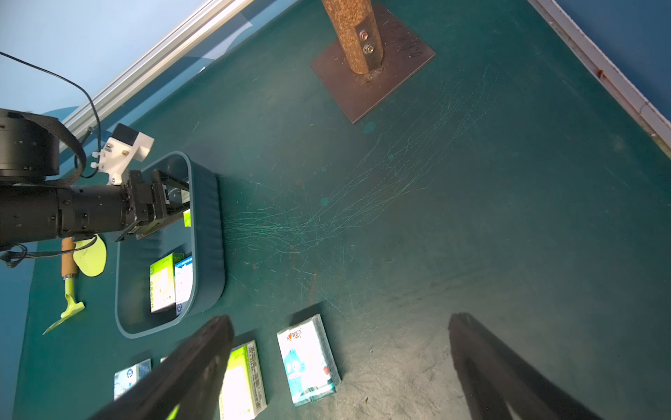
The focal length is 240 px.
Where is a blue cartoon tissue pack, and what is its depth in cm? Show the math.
Location: (311, 369)
Opposite edges: (284, 367), (331, 352)
Span in the image = sqrt((331 - 284)**2 + (367 - 352)**2) = 49 px
Actual span ~ 5.8 cm
Depth = focal length * actual span / span in the image = 240 * 5.8 / 49 = 28.4 cm
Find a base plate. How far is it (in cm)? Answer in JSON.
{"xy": [357, 91], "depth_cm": 36.3}
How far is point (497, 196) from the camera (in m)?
0.264
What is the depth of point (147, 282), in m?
0.398
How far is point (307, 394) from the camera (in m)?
0.264
